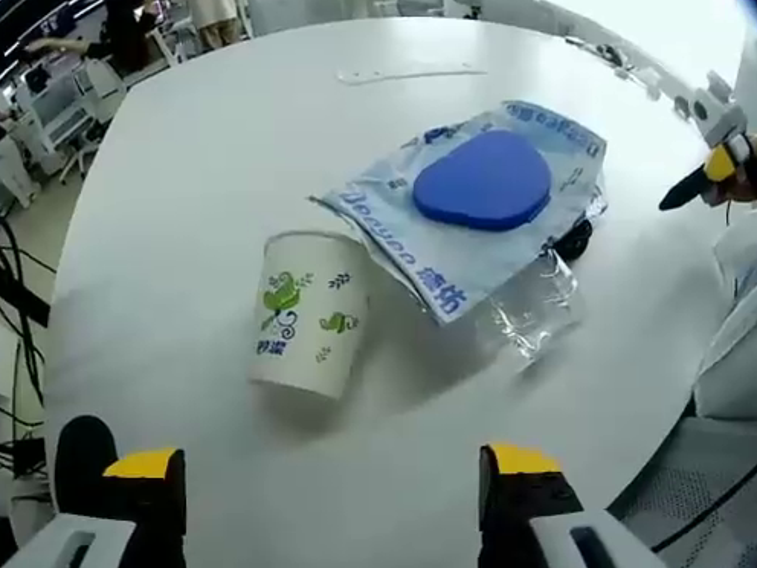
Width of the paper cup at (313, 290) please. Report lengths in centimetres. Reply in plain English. The real width of the paper cup at (313, 290) is roughly 5.6 cm.
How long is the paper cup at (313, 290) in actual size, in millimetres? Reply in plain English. Lengthwise, the paper cup at (313, 290) comes in at around 80 mm.
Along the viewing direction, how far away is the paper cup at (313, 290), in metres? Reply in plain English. The paper cup at (313, 290) is at a depth of 0.156 m.
